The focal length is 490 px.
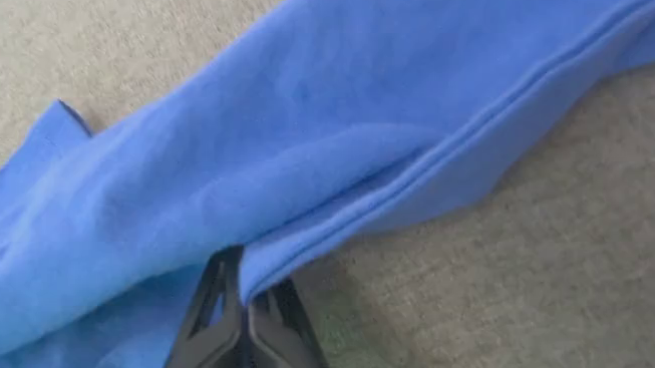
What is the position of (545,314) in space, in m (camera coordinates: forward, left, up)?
(0.108, -0.044, -0.027)

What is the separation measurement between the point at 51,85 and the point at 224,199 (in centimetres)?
12.9

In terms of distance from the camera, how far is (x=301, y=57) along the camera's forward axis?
11.3cm

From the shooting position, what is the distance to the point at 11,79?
194 mm

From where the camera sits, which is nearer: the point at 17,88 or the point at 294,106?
the point at 294,106

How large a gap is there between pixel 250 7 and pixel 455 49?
8.0 centimetres

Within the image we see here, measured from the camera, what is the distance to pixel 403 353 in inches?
4.36

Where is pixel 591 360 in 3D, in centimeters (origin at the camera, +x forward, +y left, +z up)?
(10.3, -5.2, -3.5)

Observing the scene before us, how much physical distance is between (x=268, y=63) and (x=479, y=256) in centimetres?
6.4

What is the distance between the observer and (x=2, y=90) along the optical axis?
0.193 m

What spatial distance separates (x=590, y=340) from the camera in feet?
0.344

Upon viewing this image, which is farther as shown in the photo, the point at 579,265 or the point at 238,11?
the point at 238,11

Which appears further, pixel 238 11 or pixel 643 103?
pixel 238 11

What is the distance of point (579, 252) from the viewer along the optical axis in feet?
0.363

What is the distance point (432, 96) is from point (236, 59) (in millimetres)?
45

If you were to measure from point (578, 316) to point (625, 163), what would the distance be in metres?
0.035

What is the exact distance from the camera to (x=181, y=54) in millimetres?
167

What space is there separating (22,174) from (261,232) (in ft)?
0.329

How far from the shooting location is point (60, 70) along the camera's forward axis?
0.611ft

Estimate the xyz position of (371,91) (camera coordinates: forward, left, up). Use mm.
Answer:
(114, -10, 21)

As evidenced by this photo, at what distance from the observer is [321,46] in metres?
0.114
